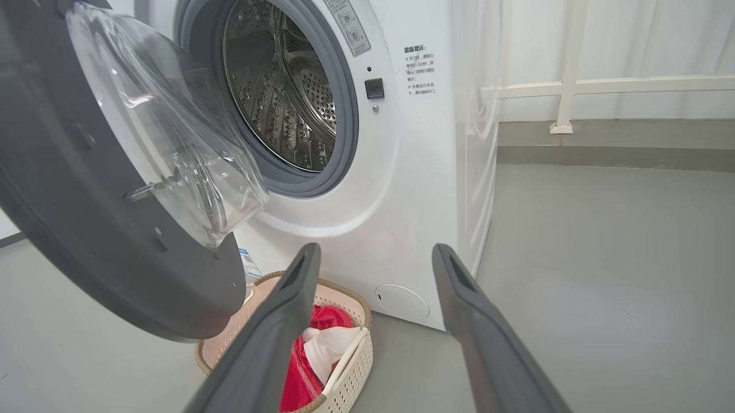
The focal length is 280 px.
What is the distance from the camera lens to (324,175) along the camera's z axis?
465 mm

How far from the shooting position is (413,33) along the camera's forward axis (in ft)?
0.902

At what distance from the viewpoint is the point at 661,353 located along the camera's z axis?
47.4cm

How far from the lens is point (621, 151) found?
922 millimetres

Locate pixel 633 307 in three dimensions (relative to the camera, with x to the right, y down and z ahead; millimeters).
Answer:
(538, 157, 553)

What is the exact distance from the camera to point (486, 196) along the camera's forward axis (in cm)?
66.0

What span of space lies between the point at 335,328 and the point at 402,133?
38.1cm

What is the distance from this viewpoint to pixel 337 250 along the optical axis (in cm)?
54.9

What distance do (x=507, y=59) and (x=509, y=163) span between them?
405 mm

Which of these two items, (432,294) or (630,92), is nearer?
(432,294)

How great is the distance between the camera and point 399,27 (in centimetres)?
27.7

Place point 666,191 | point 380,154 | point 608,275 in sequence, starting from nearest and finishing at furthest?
point 380,154 < point 608,275 < point 666,191

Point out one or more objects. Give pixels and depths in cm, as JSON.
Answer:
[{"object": "basket", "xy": [344, 373], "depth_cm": 42.4}, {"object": "white railing", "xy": [574, 86], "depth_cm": 99.1}]

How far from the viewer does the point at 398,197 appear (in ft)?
1.324

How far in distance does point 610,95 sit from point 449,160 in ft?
3.864

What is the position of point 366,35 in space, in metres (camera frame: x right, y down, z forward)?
(-0.003, -0.220, 0.312)

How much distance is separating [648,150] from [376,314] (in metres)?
1.036

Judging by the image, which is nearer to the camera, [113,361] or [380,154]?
[380,154]
